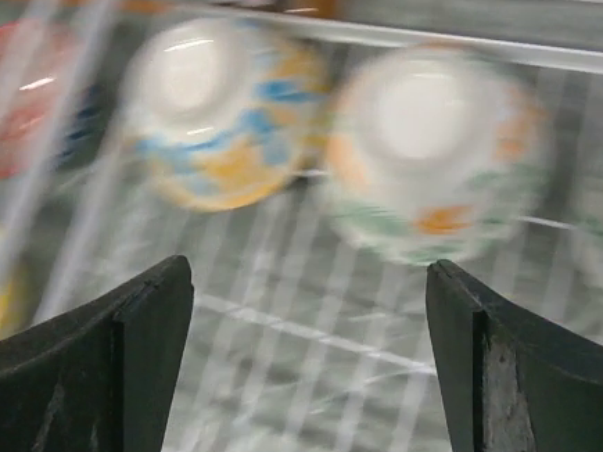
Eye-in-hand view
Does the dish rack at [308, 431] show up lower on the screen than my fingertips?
yes
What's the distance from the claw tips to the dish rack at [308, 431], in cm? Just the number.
20.3
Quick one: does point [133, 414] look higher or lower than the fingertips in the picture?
lower
